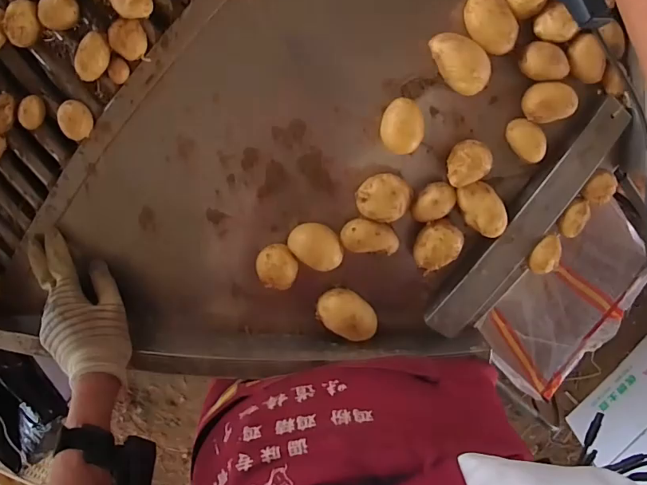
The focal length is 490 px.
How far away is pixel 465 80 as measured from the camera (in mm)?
389

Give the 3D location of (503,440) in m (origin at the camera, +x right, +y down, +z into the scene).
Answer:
(0.140, 0.169, 0.361)

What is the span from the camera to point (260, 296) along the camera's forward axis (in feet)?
1.634

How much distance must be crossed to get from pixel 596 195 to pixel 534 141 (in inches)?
3.83

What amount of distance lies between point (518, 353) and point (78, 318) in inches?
24.26

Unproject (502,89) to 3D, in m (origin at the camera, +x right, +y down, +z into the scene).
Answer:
(0.171, -0.144, 0.429)

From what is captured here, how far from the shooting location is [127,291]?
19.36 inches

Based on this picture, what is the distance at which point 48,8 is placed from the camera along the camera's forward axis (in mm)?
361

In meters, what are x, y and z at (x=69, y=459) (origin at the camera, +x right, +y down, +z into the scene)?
(-0.203, 0.179, 0.324)

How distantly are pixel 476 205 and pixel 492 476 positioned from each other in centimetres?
27.0

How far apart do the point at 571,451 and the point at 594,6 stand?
1.604 metres

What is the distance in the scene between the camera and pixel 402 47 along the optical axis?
0.420m

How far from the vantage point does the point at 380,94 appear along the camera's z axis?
433 mm

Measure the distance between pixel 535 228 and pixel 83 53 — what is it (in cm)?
45.6

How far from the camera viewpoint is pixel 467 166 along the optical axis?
0.420 m

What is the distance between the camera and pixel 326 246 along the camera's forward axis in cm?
43.8

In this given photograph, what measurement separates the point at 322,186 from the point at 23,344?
0.372m

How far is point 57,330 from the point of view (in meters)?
0.416
